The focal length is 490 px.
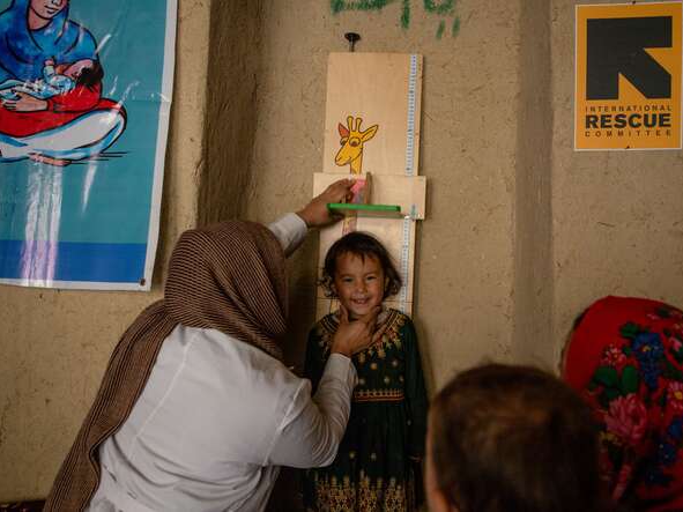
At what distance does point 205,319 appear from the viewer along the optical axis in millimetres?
1207

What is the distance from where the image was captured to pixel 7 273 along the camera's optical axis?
1723 mm

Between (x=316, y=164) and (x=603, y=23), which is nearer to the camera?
(x=603, y=23)

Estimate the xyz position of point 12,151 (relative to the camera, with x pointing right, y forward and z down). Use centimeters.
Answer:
(-114, 172, -36)

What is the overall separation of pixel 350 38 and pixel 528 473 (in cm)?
182

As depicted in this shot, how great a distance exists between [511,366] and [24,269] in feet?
5.43

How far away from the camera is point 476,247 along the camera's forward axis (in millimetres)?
1957

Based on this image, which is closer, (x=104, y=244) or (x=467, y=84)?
(x=104, y=244)

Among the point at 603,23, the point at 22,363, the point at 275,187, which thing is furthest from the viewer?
the point at 275,187

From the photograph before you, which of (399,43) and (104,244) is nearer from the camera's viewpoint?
(104,244)

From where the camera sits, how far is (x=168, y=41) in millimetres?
1703

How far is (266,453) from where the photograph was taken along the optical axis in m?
1.17

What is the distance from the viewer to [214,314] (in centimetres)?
121

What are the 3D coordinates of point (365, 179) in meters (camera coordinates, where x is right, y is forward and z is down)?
(0.09, 1.89, -0.29)

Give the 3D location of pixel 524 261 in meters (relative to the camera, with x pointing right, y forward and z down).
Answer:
(0.66, 1.77, 0.02)

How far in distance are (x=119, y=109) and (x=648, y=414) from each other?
1.73 meters

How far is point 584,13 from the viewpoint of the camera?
1468mm

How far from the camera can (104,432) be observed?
4.05 ft

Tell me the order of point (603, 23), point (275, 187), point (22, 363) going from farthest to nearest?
point (275, 187), point (22, 363), point (603, 23)

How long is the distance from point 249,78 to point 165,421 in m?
1.41

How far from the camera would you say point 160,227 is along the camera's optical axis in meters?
1.69

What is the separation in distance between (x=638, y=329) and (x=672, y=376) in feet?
0.33

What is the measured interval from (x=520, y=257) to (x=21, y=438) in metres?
1.89
